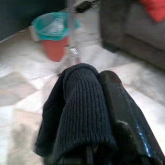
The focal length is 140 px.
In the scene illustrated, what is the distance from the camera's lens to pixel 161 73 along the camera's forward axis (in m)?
0.965

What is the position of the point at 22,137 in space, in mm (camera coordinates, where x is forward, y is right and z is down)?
(701, -314, 289)

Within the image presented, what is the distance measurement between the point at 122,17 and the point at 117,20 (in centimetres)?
3.4

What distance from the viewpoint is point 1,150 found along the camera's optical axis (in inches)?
26.13

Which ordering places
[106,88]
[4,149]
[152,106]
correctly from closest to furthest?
[106,88] → [4,149] → [152,106]

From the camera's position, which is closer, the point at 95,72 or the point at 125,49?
the point at 95,72

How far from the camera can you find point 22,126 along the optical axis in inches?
29.04

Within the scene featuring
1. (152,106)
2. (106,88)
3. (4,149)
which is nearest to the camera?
(106,88)

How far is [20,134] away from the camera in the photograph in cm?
71.0

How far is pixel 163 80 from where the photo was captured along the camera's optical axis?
93.5cm

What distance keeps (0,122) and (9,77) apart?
310 mm

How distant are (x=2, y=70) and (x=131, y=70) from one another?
2.977ft

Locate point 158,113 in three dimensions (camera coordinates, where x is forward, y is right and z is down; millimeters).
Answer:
(821, 434, 179)

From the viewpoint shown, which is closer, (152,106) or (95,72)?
(95,72)

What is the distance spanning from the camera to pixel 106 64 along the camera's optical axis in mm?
998

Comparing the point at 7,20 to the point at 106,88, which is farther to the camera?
the point at 7,20

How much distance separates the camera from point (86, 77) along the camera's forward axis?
0.073 m

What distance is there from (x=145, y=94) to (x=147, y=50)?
0.271m

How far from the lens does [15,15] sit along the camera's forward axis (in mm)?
808

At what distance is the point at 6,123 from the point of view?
0.746m

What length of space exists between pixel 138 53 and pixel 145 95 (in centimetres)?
27.4

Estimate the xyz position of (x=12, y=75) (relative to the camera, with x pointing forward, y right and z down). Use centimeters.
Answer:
(92.9, -48.4, -4.7)

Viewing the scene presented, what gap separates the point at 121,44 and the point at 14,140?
2.853ft
